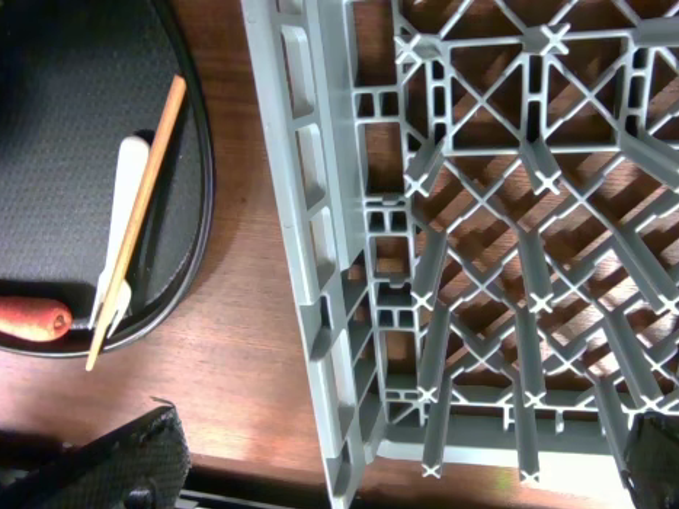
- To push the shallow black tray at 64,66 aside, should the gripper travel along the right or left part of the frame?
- left
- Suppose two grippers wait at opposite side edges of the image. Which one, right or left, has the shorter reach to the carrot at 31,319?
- left
